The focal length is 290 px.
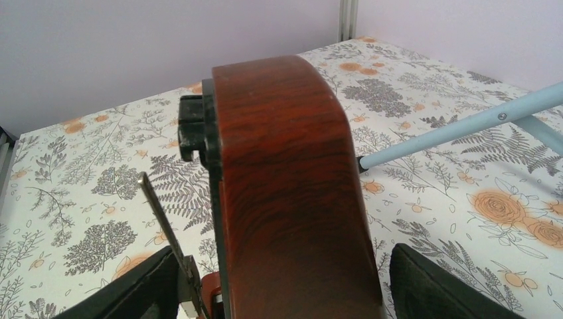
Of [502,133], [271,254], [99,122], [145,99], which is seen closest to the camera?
[271,254]

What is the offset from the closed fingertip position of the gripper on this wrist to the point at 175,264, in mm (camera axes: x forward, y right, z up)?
(-5, -36, 1)

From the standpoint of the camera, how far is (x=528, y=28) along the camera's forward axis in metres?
0.410

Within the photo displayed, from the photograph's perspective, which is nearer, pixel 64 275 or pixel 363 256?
pixel 363 256

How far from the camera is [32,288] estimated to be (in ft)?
0.796

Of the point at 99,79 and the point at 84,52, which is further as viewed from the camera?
the point at 99,79

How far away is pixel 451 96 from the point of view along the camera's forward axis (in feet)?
1.439

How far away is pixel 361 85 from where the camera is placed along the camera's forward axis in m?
0.487

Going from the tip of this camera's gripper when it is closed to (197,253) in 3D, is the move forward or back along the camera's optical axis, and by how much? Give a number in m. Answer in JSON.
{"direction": "forward", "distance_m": 0.163}

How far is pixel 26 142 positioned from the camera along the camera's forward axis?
1.377 ft

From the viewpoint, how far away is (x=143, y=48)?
51.4 centimetres

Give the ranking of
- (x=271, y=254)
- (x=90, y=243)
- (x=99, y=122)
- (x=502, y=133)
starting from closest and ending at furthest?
(x=271, y=254) → (x=90, y=243) → (x=502, y=133) → (x=99, y=122)

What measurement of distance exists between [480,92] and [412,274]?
0.479 metres

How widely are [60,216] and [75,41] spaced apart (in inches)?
12.35

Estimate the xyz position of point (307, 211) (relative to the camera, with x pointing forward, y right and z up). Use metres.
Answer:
(0.068, 0.006, -0.012)

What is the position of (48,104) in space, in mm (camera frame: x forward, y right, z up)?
(485, -404, 100)

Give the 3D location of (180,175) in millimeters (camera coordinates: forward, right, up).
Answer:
(342, -123, -16)

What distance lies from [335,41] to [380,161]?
21.31 inches

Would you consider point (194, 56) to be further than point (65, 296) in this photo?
Yes

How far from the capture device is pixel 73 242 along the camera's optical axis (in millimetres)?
276

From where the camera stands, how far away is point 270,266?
69mm

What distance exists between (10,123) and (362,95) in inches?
23.17

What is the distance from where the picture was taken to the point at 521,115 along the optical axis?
18.4 centimetres

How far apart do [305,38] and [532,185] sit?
0.534 metres

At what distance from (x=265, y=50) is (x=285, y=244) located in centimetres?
62.9

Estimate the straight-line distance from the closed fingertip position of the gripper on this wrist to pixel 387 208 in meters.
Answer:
0.213

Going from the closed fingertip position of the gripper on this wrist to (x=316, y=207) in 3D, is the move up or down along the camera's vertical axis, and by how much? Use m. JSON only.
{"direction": "up", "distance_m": 0.023}
